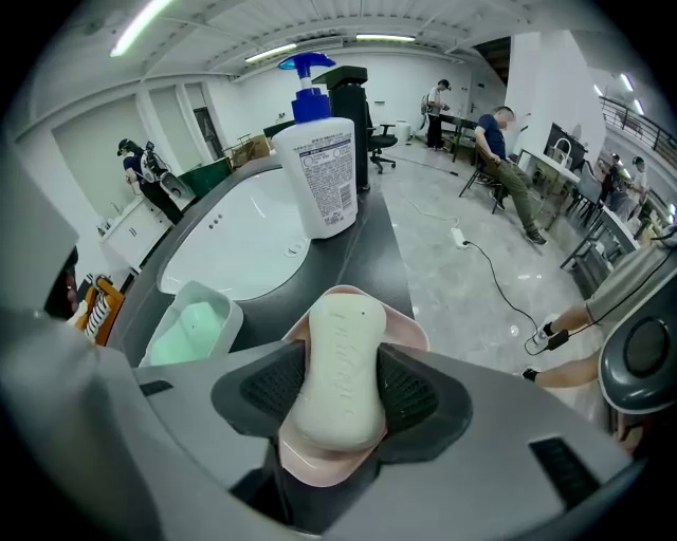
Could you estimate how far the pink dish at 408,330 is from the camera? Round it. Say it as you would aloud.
Eleven centimetres.
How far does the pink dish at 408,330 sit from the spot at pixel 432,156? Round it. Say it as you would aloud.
Three hundred eighty-one centimetres.
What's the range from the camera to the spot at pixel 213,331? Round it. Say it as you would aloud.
Ten centimetres.
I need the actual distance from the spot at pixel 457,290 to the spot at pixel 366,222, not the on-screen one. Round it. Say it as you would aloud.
One hundred five centimetres.
